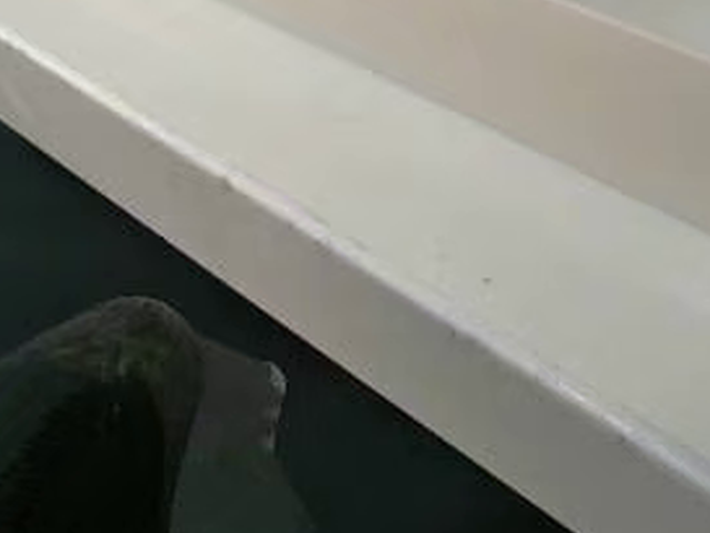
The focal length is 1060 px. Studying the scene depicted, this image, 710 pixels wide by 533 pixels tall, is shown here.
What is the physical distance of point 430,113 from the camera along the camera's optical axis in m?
0.201

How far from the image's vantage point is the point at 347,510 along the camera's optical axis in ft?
0.563

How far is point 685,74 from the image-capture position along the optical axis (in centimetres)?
15.6

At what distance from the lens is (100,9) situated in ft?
0.807

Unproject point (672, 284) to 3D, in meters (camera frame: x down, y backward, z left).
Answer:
(0.003, -0.160, -0.048)

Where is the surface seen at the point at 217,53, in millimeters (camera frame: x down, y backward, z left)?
(-46, -227, 29)

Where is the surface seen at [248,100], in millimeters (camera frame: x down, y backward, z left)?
(-33, -213, 21)

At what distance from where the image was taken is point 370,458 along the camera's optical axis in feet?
0.567

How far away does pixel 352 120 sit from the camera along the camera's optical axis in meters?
0.203

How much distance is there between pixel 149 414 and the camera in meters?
0.089

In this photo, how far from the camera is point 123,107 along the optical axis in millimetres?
164

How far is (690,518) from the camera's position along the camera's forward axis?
4.10 inches

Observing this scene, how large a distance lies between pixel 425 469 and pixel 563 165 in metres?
0.058
